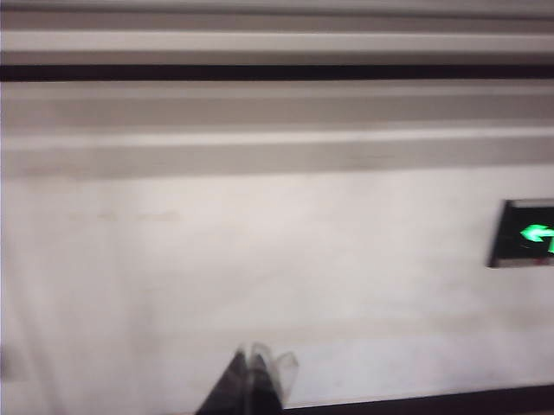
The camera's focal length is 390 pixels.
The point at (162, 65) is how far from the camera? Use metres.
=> 0.343
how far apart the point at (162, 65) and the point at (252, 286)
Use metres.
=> 0.553
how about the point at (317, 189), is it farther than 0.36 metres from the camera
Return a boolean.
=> True
